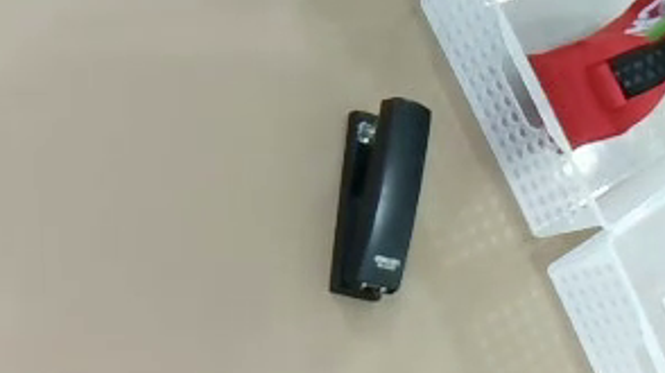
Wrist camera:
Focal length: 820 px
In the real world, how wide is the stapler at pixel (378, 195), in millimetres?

47

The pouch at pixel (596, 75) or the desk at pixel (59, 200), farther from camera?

pouch

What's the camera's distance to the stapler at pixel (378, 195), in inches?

18.2

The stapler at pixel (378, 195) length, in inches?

4.6

